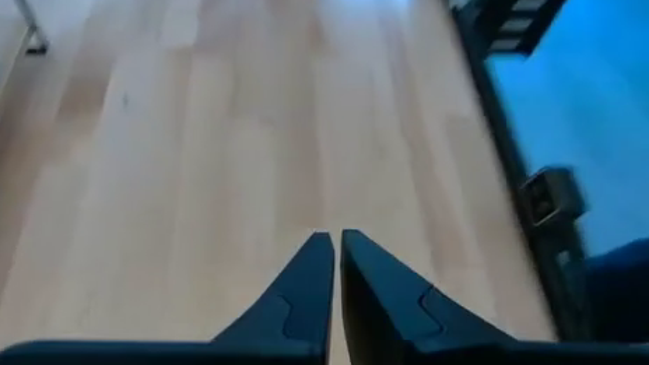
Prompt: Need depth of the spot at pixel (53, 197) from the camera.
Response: 0.414 metres.

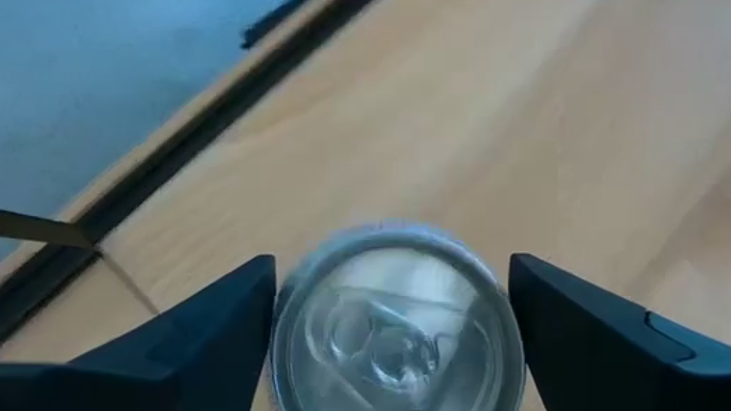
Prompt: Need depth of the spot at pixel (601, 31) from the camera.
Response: 0.253 metres.

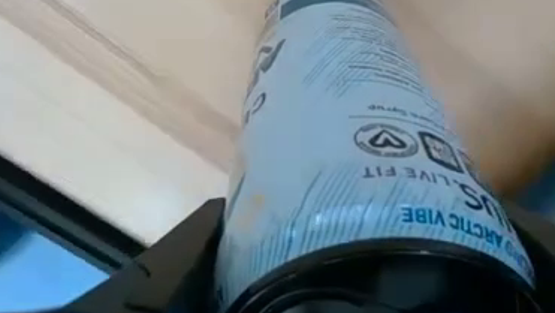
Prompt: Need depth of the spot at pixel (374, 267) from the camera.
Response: 0.065 metres.

